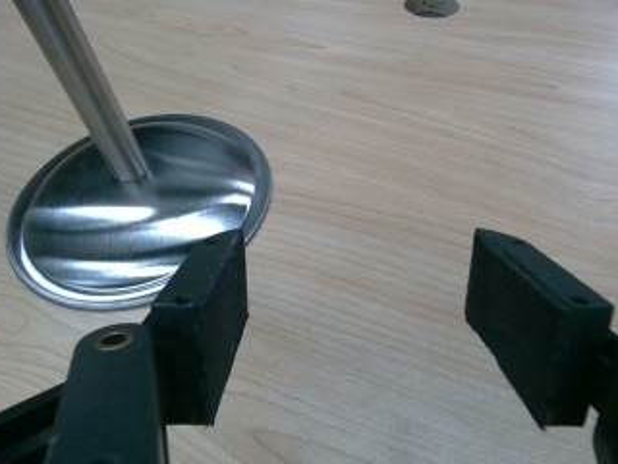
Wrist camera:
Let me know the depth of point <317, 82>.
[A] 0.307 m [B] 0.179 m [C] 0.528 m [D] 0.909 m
[A]
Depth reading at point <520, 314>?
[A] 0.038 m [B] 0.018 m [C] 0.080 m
[C]
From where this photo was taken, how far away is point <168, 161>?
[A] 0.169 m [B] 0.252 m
[B]
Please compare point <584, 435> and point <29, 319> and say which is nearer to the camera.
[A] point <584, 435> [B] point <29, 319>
[A]
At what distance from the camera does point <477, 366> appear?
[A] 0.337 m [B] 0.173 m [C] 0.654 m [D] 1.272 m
[B]
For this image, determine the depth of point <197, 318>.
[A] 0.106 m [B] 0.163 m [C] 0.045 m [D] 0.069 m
[D]
